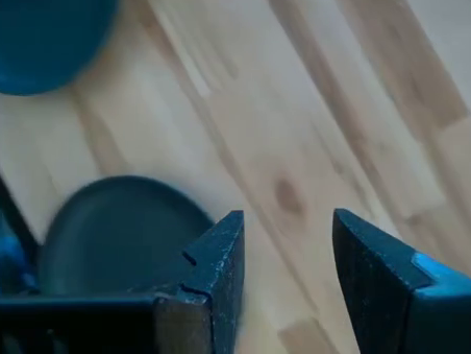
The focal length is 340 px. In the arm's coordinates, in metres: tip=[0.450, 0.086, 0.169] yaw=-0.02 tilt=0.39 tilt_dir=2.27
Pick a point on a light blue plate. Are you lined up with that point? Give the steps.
Light blue plate: pixel (24, 26)
Where the gripper would land: (328, 175)
Error right in the picture ≈ -0.282 m
Error up in the picture ≈ 0.137 m
Picture right, in the arm's axes = (cos(yaw), sin(yaw)) = (cos(-0.02), sin(-0.02)) = (1.000, -0.020)
Picture up, in the arm's axes = (-sin(yaw), cos(yaw)) = (0.020, 1.000)
Move = error right · picture right + error up · picture up = -0.282 · (1.000, -0.020) + 0.137 · (0.020, 1.000) = (-0.279, 0.143) m
Goal = tip + move = (0.450, 0.086) + (-0.279, 0.143) = (0.171, 0.229) m
Length of the move = √((-0.279)² + 0.143²) = 0.314 m
Lined up (within 0.02 m)? 0.314 ≥ 0.02, so no
